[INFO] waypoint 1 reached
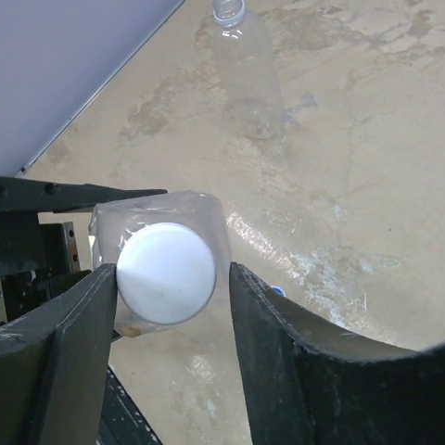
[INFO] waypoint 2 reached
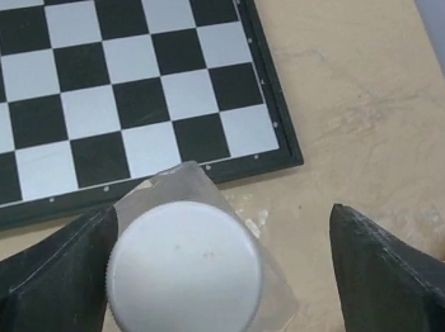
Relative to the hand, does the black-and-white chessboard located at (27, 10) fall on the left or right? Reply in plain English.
Left, that's it.
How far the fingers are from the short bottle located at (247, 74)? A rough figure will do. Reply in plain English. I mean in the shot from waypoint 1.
33 cm.
